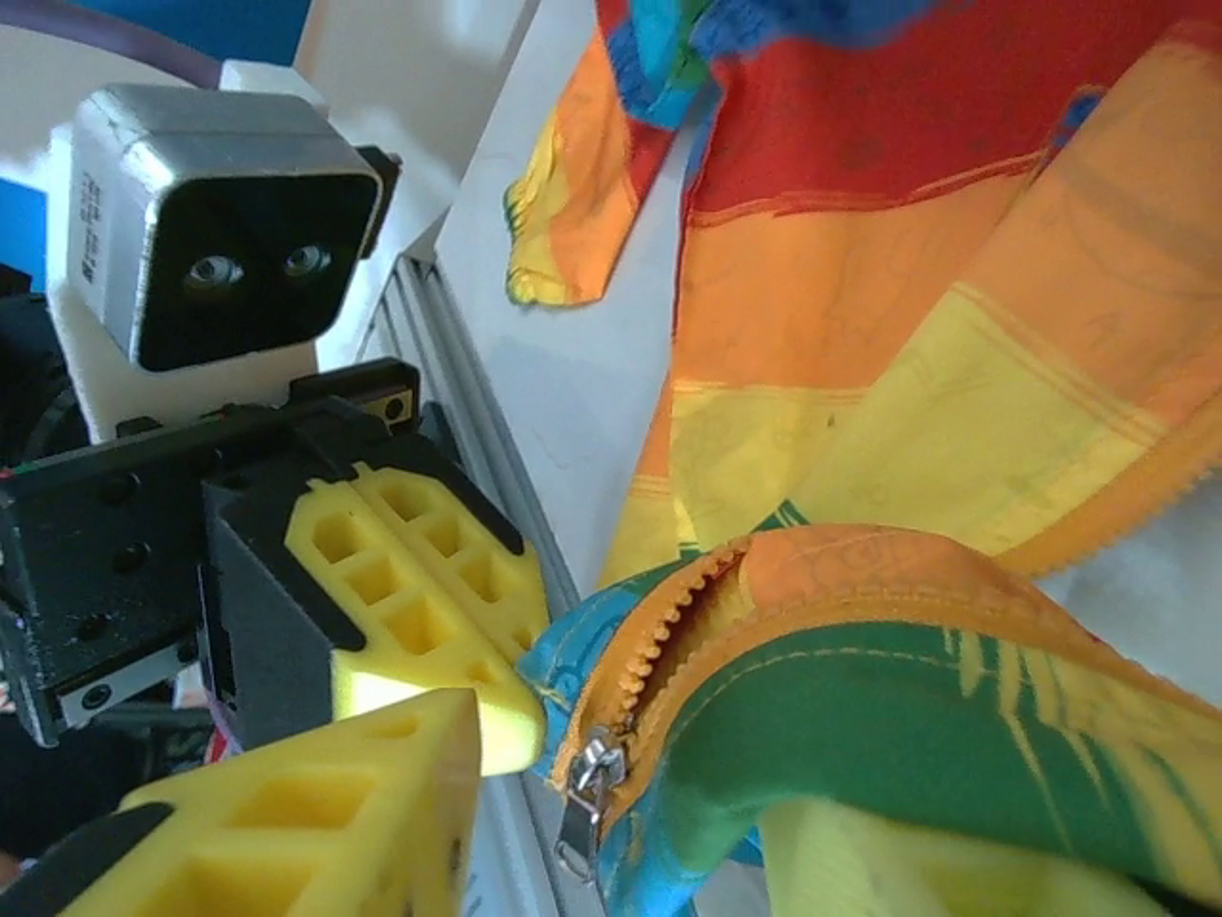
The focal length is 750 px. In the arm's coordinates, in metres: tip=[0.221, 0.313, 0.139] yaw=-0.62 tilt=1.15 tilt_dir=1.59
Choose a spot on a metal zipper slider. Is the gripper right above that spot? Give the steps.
Metal zipper slider: at (592, 784)
Where the gripper would land: (1074, 730)
Offset right in the picture ≈ -0.025 m
Offset up in the picture ≈ -0.008 m
Picture right, in the arm's axes = (cos(yaw), sin(yaw)) = (cos(-0.62), sin(-0.62)) = (0.814, -0.581)
Picture up, in the arm's axes = (-sin(yaw), cos(yaw)) = (0.581, 0.814)
Move = offset right · picture right + offset up · picture up = -0.025 · (0.814, -0.581) + (-0.008) · (0.581, 0.814) = (-0.025, 0.008) m
Target = tip + move = (0.221, 0.313) + (-0.025, 0.008) = (0.196, 0.321) m
Distance to move = √((-0.025)² + 0.008²) = 0.026 m
Lined up (within 0.02 m)? 0.026 ≥ 0.02, so no
